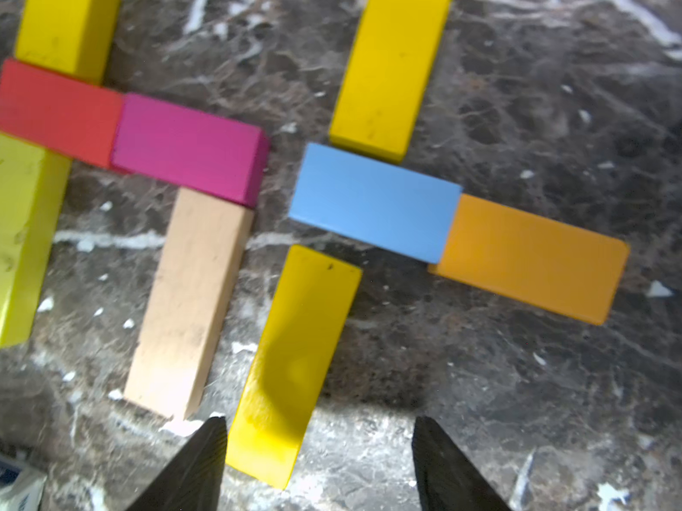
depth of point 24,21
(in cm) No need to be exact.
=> roughly 12 cm
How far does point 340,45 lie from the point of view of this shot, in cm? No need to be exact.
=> roughly 13 cm
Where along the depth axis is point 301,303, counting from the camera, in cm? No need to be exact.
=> roughly 11 cm
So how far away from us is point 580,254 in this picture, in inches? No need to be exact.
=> roughly 4 in
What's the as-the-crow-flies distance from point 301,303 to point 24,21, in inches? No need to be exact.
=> roughly 6 in
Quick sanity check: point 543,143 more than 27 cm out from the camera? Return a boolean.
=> false
